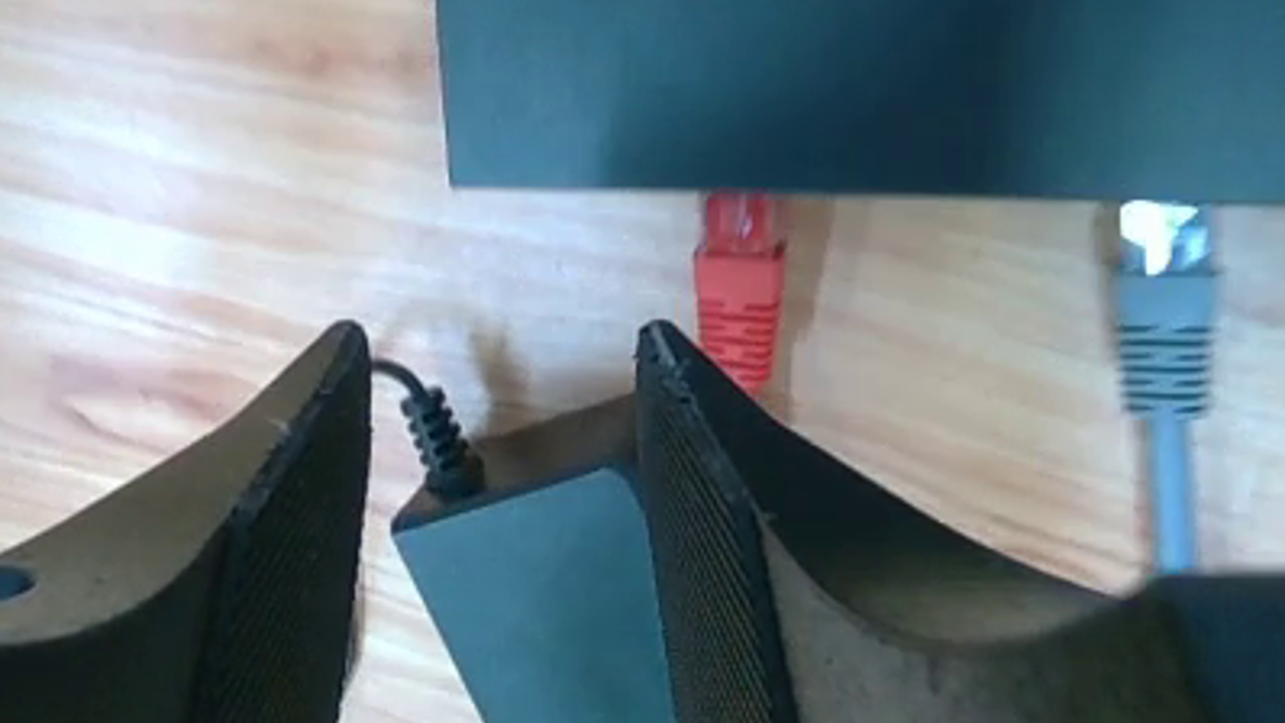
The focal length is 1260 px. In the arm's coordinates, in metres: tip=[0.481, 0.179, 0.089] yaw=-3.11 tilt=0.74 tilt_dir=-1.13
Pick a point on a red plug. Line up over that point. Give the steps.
Red plug: pixel (737, 269)
Spot straight below the gripper: (643, 227)
Error right in the image ≈ 0.019 m
Error up in the image ≈ -0.002 m
Image right, in the arm's axes = (cos(yaw), sin(yaw)) = (cos(-3.11), sin(-3.11)) = (-1.000, -0.032)
Image up, in the arm's axes = (-sin(yaw), cos(yaw)) = (0.032, -1.000)
Move = error right * image right + error up * image up = 0.019 * (-1.000, -0.032) + (-0.002) * (0.032, -1.000) = (-0.019, 0.001) m
Goal = tip + move = (0.481, 0.179) + (-0.019, 0.001) = (0.462, 0.180) m
Length of the move = sqrt((-0.019)^2 + 0.001^2) = 0.019 m
Lined up before moving (within 0.02 m)? 0.019 < 0.02, so yes
